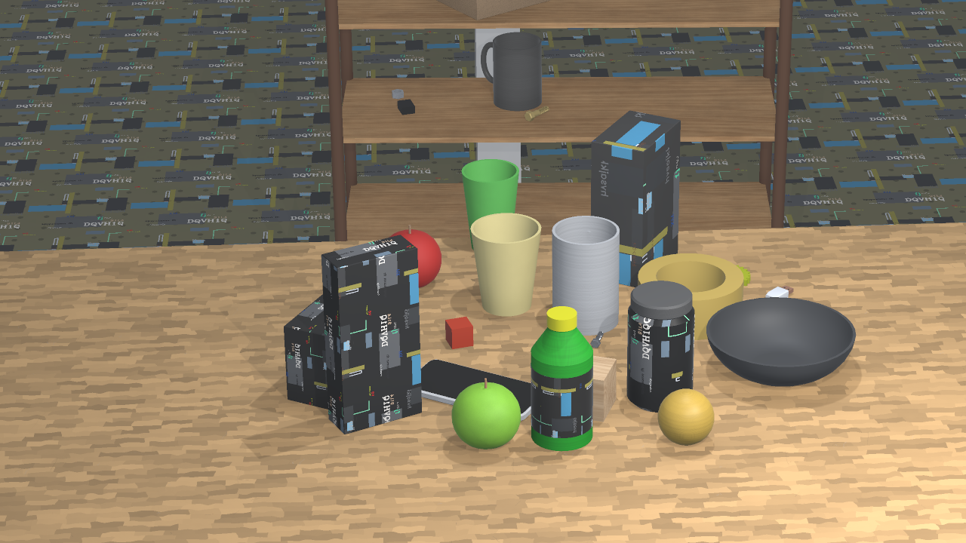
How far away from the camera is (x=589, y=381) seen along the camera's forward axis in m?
2.63

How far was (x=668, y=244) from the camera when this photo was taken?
9.874 feet

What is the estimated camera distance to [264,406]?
2737 millimetres

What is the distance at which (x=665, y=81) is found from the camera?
464.6 centimetres

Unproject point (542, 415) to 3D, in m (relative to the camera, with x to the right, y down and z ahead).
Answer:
(0.059, 0.144, 2.638)

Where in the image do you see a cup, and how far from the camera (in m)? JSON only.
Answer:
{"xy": [506, 261], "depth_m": 2.871}

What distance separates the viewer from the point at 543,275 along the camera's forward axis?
118.08 inches

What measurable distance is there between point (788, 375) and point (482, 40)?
2.06 metres

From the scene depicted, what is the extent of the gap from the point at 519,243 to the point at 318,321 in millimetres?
267

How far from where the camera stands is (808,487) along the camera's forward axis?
8.464 feet

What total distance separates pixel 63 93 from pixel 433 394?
123.60 inches

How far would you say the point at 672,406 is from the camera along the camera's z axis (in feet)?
8.62

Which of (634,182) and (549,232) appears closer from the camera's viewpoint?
(634,182)

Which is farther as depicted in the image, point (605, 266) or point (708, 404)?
point (605, 266)

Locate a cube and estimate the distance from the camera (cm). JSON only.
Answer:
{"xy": [459, 332], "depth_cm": 283.8}

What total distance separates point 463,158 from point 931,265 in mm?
2446

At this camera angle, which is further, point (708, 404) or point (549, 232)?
point (549, 232)

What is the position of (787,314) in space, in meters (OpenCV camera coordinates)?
(0.327, 0.046, 2.841)

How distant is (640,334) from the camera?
2.68 metres
